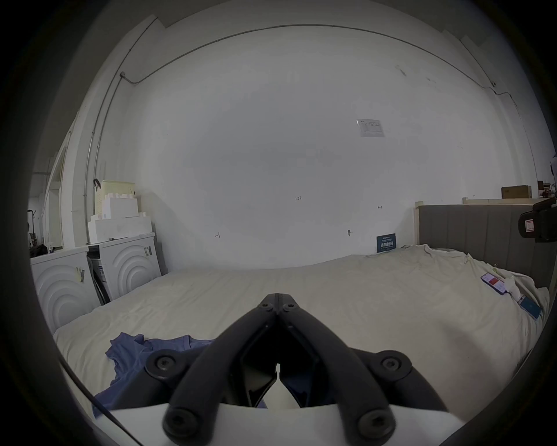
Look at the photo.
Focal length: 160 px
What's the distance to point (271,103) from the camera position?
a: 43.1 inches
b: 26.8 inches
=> a
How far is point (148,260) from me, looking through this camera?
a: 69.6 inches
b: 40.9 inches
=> b
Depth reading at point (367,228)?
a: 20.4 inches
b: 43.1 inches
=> b
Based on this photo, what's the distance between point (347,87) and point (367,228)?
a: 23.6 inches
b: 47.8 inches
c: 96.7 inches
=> b
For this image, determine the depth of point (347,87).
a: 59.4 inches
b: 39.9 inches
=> b
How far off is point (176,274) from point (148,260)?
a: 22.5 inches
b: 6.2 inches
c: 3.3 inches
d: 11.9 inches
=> d
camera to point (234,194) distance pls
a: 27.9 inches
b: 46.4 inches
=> b
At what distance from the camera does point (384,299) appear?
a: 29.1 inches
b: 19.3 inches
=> b
